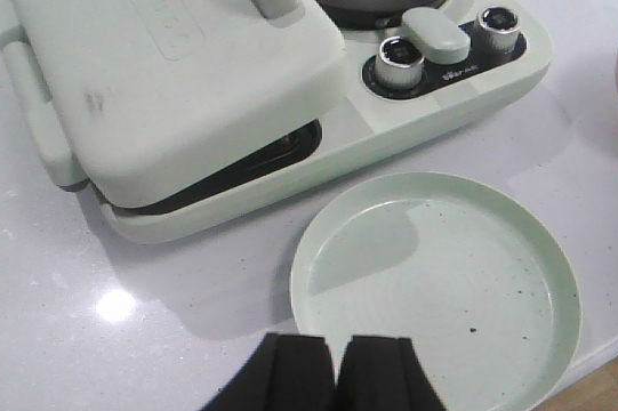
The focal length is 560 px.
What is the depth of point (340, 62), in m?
0.320
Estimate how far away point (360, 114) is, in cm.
38.1
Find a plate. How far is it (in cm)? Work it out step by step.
Pixel: (433, 259)
Opposite edges: (311, 223), (571, 356)
Size in pixels = sqrt((571 - 311)^2 + (356 - 223)^2) = 292 px
Physical size: about 18.4 cm
Depth = focal length * physical size / size in pixels = 560 * 18.4 / 292 = 35.3 cm
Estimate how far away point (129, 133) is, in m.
0.304
